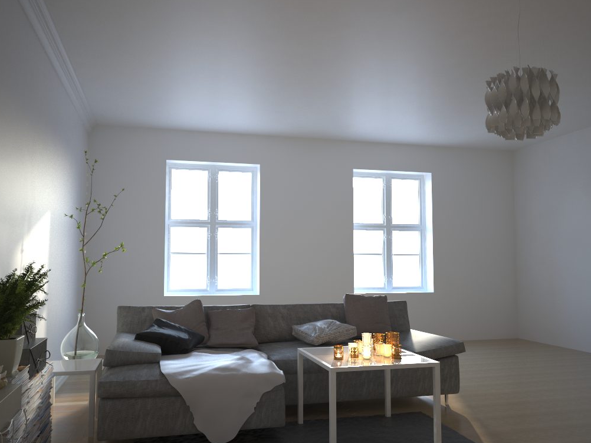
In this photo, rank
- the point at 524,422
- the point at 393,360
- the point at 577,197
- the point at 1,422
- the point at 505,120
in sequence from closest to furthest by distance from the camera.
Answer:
the point at 1,422
the point at 505,120
the point at 393,360
the point at 524,422
the point at 577,197

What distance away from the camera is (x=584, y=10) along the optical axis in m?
3.55

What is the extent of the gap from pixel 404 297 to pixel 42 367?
5305mm

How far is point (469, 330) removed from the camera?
24.6 feet

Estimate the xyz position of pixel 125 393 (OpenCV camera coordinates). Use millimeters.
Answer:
(-957, 969, 2938)

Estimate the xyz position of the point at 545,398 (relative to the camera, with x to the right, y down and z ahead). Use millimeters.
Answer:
(2015, 1427, 4208)

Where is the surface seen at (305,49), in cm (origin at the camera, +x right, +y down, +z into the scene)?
(8, -137, 418)

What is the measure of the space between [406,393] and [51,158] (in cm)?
334

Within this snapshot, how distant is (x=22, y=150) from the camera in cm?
336

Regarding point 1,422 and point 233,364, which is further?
point 233,364

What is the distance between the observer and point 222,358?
3453 mm

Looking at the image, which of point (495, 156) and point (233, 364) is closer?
point (233, 364)

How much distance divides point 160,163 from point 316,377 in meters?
3.89

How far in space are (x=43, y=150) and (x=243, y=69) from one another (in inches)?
69.8

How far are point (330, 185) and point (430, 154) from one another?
161 cm

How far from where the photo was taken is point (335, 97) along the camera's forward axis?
5384mm

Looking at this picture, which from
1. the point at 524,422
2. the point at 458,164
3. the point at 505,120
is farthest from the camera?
the point at 458,164

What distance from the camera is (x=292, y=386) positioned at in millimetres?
3649

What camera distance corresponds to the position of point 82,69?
4615mm

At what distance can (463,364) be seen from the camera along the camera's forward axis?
563 cm

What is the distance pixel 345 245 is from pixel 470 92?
271 cm

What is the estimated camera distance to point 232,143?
22.5 feet

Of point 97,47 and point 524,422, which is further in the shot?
point 97,47
